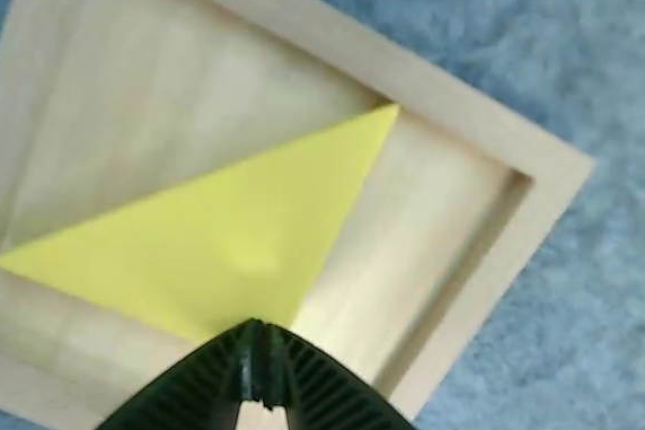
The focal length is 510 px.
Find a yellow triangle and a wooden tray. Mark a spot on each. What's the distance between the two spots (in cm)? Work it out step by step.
Yellow triangle: at (218, 240), depth ≈ 11.6 cm
Wooden tray: at (482, 252), depth ≈ 12.0 cm
Offset across the image ≈ 6.2 cm
Depth offset = 12.0 - 11.6 = 0.4 cm
Straight-line distance = √(offset across the image² + depth offset²) = √(6.2² + 0.4²) = 6.2 cm
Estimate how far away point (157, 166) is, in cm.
11.9
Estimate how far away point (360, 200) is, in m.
0.121
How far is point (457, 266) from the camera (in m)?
0.125
